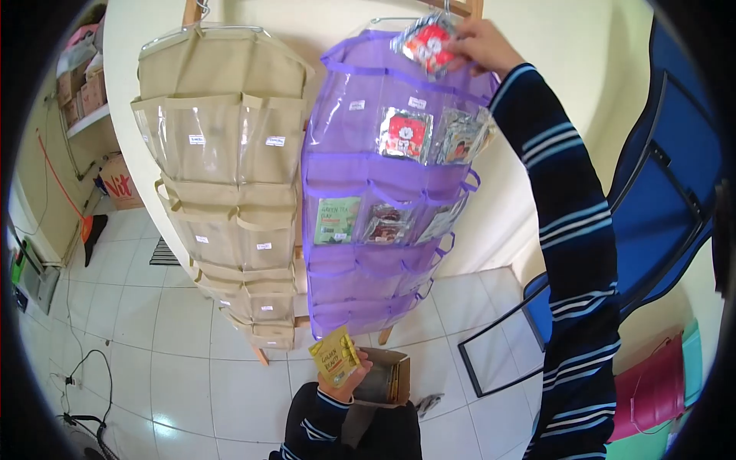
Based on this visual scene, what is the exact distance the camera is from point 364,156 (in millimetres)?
335

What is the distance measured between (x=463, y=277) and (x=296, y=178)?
3.272 ft

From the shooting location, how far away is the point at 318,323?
0.549m

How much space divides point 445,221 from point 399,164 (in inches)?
6.22

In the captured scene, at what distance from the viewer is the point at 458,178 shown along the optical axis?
0.405 meters

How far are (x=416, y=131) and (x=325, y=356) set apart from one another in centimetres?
33.8

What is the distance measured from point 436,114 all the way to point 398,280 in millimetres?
345

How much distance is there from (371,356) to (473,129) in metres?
0.555

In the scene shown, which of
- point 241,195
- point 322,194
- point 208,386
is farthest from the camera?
point 208,386

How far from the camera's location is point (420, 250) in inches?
19.57

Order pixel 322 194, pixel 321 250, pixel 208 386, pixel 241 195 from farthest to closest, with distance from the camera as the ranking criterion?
pixel 208 386 → pixel 321 250 → pixel 322 194 → pixel 241 195

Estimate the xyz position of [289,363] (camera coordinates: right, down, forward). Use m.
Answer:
(-0.271, 0.424, 0.684)

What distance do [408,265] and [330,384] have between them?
0.298 metres

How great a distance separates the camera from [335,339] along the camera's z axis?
30.7cm

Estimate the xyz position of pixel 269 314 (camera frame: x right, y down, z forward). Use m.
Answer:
(-0.213, 0.162, 0.449)

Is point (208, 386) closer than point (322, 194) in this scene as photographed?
No

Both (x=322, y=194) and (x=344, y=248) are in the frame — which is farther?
(x=344, y=248)

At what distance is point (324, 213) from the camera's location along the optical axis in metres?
0.382

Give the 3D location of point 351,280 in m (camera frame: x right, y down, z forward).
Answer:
(-0.038, 0.088, 0.488)

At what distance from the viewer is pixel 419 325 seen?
0.870m

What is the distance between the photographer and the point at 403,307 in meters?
0.620

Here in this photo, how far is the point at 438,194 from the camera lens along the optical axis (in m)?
0.394
